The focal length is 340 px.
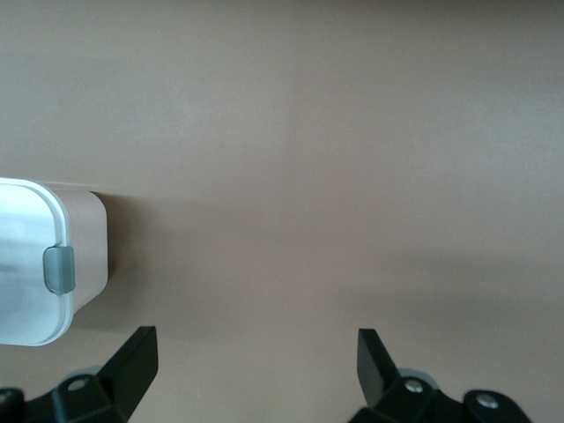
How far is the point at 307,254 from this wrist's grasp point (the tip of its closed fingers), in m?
0.424

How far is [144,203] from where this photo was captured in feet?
1.957

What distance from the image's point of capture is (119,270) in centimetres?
61.8

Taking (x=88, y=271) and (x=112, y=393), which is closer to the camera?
(x=112, y=393)

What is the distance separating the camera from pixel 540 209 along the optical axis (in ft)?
1.780

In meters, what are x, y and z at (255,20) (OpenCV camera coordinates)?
(-0.046, -0.306, 0.540)

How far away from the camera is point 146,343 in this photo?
141mm

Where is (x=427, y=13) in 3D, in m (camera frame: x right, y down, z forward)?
(0.220, -0.305, 0.517)

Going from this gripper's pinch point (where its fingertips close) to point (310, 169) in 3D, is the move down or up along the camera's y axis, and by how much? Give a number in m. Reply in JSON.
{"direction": "up", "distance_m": 0.131}

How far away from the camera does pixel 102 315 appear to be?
24.93 inches

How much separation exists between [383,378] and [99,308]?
25.70 inches

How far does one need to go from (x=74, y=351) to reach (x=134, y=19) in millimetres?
612

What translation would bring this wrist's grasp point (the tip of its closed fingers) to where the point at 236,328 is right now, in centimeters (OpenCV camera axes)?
(-7.5, 14.9, 45.1)

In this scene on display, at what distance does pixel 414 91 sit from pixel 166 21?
1.361 feet

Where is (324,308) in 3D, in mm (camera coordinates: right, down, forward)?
(71, 168, 595)

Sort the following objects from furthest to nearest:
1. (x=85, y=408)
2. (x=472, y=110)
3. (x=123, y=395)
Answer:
(x=472, y=110)
(x=123, y=395)
(x=85, y=408)

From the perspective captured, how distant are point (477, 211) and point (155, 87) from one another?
56.9 centimetres

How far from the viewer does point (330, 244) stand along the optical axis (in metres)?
0.579

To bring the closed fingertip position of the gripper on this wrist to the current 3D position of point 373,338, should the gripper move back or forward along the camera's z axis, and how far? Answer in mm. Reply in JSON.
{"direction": "back", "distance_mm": 31}

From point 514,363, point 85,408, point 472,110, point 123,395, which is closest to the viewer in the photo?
point 85,408

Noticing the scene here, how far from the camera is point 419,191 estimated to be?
21.85 inches

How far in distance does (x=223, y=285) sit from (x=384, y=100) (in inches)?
16.26

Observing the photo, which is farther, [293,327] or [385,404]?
[293,327]

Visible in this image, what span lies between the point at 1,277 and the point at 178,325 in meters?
0.278

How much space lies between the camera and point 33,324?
1.528 feet

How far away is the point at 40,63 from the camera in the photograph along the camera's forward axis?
0.578 metres

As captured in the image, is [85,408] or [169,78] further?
[169,78]
